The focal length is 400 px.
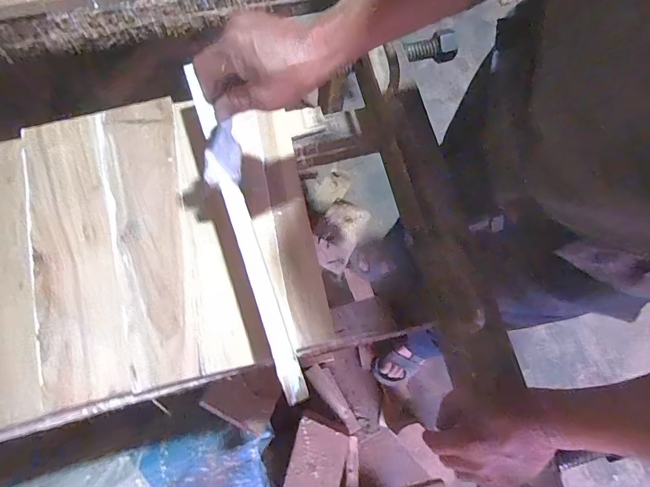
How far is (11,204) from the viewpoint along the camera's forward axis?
545 millimetres

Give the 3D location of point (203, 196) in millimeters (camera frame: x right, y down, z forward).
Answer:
(-173, -68, 567)

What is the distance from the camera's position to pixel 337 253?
1147 mm

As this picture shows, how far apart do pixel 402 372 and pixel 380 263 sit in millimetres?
324

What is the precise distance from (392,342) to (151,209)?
788 mm

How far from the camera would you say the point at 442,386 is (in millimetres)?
1099

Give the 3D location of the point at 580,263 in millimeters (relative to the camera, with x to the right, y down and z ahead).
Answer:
(307, 24, 479)

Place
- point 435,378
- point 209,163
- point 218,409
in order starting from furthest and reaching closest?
point 435,378 → point 218,409 → point 209,163

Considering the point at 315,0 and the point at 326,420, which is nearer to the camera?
the point at 315,0

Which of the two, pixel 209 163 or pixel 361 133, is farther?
pixel 361 133

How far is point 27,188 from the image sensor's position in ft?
1.794

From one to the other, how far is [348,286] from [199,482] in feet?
1.989

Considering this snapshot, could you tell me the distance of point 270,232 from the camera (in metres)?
0.555

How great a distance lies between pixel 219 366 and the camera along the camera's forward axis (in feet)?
1.640

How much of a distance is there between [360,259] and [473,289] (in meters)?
0.662

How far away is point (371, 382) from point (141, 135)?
935 millimetres

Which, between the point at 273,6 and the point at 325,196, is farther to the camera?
the point at 325,196

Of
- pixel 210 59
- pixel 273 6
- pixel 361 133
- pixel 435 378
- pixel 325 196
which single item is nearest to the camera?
pixel 210 59

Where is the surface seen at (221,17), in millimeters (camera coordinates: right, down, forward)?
(-198, -435, 764)

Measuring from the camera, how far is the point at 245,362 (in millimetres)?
501

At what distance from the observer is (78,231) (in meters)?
0.542

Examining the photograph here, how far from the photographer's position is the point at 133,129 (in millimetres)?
594

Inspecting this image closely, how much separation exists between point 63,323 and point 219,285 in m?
0.197
